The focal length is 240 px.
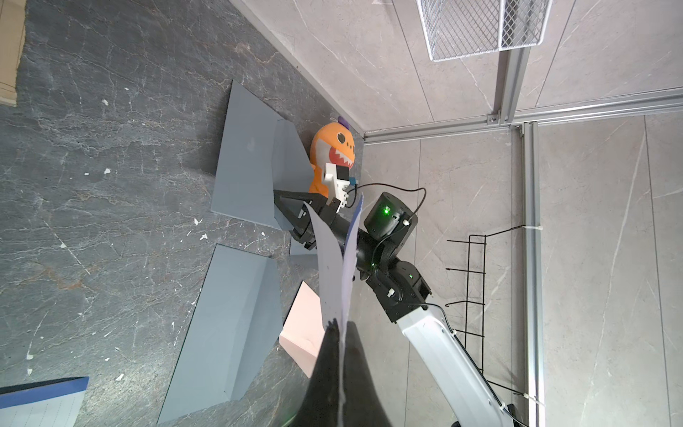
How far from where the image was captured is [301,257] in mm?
548

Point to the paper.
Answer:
(334,273)

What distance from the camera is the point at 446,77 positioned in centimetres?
55.7

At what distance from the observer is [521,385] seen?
0.579 metres

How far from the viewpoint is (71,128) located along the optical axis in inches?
9.27

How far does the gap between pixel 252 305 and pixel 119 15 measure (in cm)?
41.1

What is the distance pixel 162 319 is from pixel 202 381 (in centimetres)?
11.9

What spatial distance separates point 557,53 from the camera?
1.514 feet

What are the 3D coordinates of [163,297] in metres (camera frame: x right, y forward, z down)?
(-0.228, 0.307, 0.113)

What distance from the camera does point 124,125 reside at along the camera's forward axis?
0.271 m

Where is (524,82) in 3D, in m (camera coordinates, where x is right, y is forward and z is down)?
(0.424, 0.548, -0.262)

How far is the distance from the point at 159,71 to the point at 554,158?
0.855 meters

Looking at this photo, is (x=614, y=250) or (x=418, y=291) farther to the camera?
(x=614, y=250)

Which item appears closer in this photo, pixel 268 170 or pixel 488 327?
pixel 268 170

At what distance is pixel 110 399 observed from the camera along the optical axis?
26.3 cm

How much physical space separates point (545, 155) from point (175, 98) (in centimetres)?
83.0

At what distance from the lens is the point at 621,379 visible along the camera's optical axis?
50.1 cm

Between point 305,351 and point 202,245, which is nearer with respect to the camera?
point 202,245
